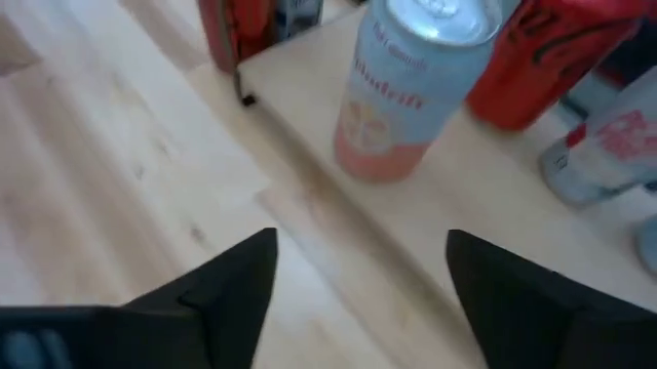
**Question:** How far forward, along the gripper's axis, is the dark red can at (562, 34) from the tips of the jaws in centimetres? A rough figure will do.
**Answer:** The forward distance from the fingertips along the tool axis to the dark red can at (562, 34) is 12cm.

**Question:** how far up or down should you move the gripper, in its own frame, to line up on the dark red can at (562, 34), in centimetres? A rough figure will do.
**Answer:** For the arm to point straight at the dark red can at (562, 34), its up/down shift in the gripper's frame is 7cm up.

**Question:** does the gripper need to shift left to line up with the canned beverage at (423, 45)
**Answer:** No.

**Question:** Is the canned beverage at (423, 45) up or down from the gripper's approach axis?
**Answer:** In the gripper's frame, pointing straight at the canned beverage at (423, 45) requires the gripper to move up.

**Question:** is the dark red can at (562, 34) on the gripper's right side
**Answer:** Yes.

